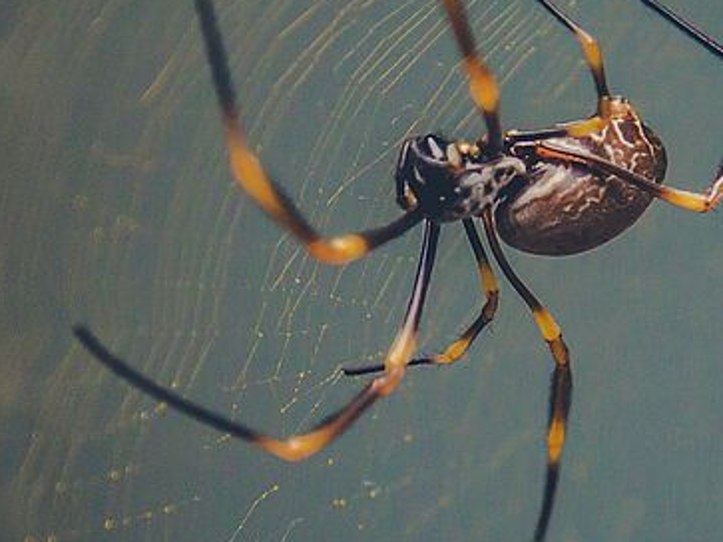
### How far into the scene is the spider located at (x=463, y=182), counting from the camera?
0.110 m

